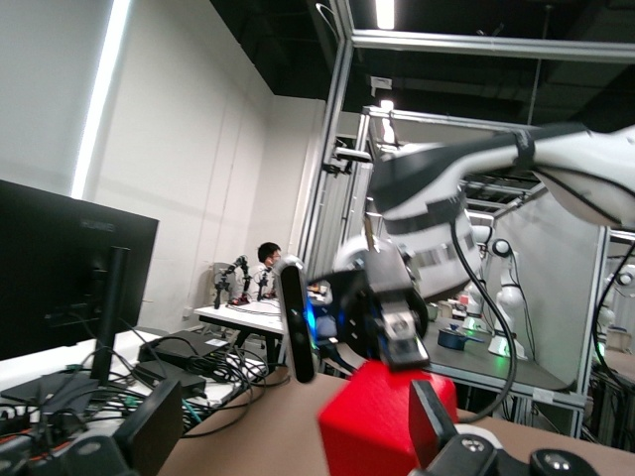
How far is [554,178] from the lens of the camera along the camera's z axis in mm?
440

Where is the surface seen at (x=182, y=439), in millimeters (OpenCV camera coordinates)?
(-261, 372, 719)

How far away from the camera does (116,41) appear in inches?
91.28

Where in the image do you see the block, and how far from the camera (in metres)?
(382, 425), 0.216 metres

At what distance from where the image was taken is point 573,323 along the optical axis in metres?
1.832

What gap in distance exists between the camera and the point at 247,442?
75.6 cm

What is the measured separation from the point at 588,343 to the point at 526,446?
99.3cm

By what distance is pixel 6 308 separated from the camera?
684 mm

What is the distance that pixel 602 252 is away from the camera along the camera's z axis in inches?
68.40

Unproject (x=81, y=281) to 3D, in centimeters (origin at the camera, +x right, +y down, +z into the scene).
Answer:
(-52.1, 8.4, 83.2)

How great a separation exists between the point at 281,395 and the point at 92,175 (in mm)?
1992

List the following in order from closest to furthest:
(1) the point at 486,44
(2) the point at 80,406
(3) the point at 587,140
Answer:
(3) the point at 587,140 < (2) the point at 80,406 < (1) the point at 486,44

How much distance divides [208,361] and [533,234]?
7.798ft

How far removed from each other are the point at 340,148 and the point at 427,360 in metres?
1.118

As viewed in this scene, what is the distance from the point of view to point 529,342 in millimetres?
2271

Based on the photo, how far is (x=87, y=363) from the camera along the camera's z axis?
38.99 inches

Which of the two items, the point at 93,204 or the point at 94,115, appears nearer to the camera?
the point at 93,204

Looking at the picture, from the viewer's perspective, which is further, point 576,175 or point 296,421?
point 296,421
